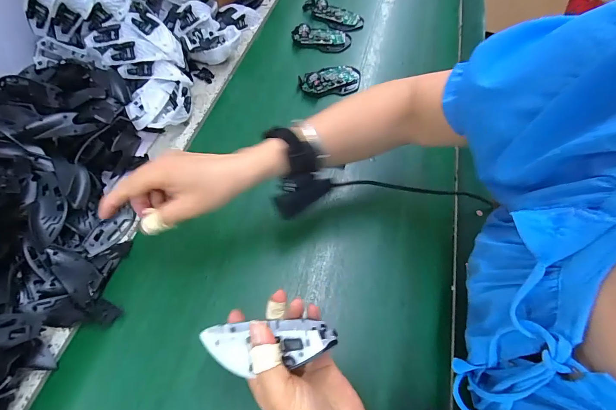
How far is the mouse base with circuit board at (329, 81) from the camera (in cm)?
57.3
